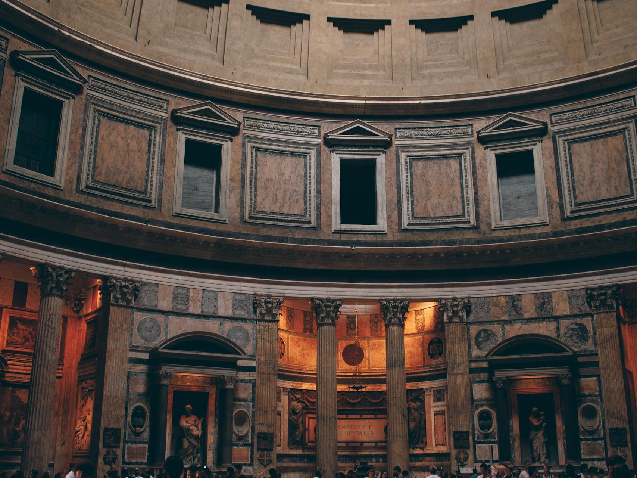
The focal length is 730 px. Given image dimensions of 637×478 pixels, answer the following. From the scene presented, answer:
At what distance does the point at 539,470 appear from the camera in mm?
23050

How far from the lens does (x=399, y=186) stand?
26466mm

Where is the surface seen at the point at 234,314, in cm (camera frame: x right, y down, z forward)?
(-279, 253, 2450)

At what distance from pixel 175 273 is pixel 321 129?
7.66 meters

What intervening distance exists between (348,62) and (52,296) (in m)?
13.9

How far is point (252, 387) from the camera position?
78.6ft

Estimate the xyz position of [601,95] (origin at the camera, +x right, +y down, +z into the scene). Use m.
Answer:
(9.75, -4.95, 25.20)

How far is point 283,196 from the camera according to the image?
1022 inches

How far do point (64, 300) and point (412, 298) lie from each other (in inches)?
456

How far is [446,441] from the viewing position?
25098mm

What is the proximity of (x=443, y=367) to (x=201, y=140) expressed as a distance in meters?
11.6

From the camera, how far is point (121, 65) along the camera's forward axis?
24.3 metres

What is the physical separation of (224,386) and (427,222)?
911 centimetres

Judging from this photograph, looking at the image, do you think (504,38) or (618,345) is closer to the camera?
(618,345)

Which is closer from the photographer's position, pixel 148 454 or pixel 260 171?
pixel 148 454

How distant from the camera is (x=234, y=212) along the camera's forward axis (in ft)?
83.0

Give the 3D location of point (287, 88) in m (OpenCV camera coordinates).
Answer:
(-1.15, -5.52, 26.91)

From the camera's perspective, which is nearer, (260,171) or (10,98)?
(10,98)

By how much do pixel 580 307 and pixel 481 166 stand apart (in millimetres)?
5998

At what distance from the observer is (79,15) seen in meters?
23.9

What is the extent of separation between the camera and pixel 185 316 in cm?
2389
